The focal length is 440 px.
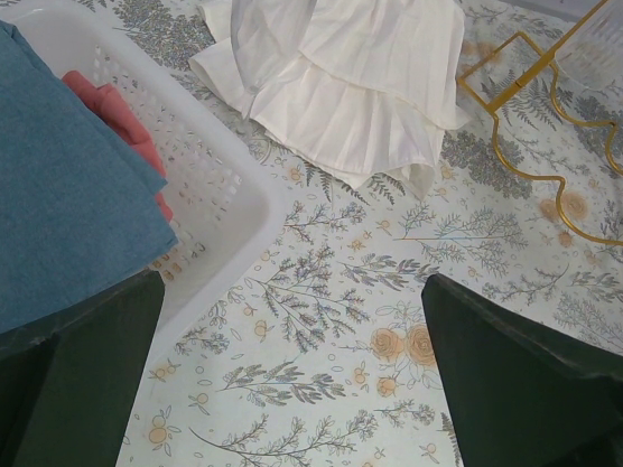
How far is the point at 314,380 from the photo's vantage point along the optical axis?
0.384m

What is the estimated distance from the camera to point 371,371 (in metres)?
0.401

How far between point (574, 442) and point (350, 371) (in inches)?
13.29

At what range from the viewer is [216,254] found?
1.201 ft

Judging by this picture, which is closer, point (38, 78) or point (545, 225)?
point (38, 78)

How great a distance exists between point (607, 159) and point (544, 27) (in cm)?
23.4

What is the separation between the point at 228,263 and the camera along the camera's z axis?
0.953 ft

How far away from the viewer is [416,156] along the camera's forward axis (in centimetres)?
41.9

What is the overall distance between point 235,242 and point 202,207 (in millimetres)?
61

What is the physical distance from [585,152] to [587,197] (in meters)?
0.071

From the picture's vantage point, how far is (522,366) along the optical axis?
8.6 centimetres

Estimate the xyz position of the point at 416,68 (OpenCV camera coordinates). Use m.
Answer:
(0.117, -0.185, 0.489)

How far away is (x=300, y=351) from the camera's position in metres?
0.389

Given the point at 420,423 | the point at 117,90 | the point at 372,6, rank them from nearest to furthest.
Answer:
1. the point at 117,90
2. the point at 420,423
3. the point at 372,6

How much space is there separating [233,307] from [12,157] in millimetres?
204

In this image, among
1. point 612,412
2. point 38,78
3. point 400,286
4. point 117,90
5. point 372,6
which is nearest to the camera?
point 612,412

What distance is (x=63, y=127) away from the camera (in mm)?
280

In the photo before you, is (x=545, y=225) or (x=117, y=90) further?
(x=545, y=225)

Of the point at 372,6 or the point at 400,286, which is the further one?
the point at 372,6

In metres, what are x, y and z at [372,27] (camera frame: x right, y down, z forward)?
(0.069, -0.235, 0.494)

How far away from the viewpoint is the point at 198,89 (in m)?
0.456

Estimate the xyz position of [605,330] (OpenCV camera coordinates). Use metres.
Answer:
(0.328, 0.109, 0.492)

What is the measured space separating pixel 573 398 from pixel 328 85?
43.0 cm
